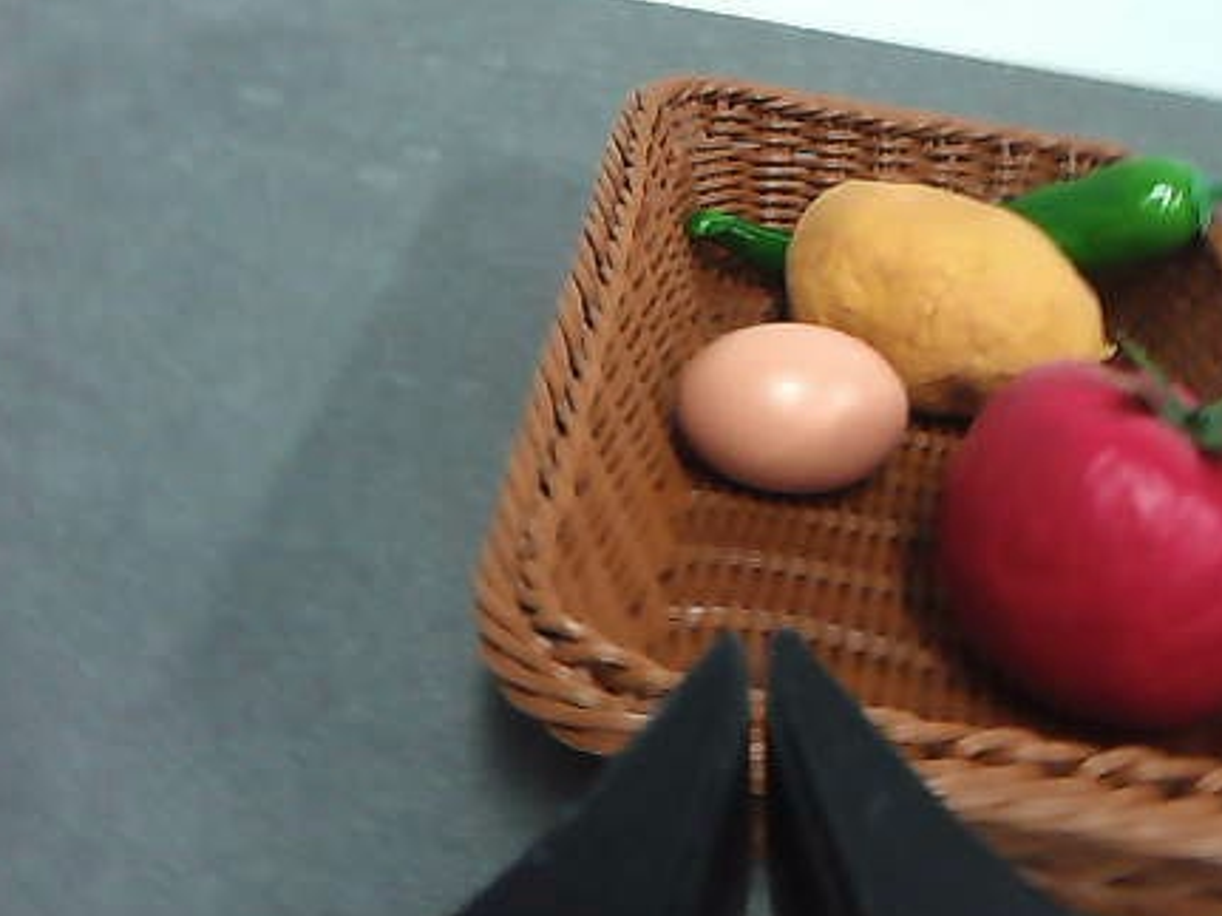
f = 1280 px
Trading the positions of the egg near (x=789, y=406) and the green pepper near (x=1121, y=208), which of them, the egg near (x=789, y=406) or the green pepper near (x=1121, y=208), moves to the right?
the egg

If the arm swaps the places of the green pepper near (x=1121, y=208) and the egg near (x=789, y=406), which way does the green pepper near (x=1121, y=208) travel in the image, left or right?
left

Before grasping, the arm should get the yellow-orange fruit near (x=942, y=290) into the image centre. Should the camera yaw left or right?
right

